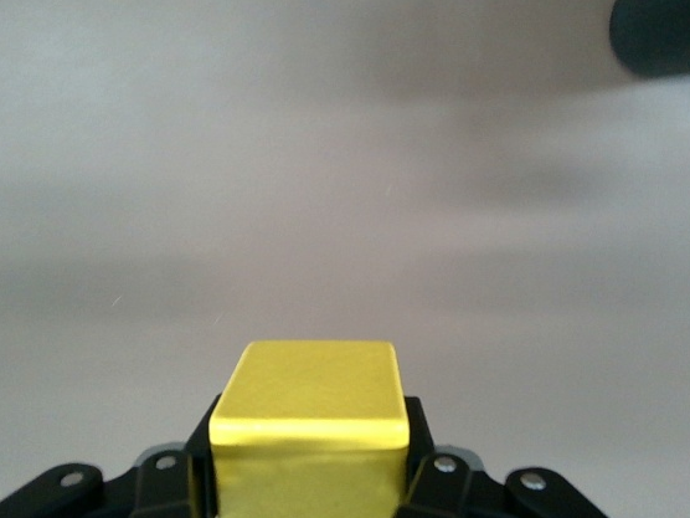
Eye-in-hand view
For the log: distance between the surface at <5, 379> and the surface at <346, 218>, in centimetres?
38.8 cm.
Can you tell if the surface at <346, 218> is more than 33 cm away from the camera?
Yes.
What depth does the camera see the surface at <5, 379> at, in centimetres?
49.6 cm.
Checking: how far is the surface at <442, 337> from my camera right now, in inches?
18.9 in.
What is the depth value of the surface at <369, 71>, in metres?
0.410 m.
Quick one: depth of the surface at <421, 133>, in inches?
16.7 in.
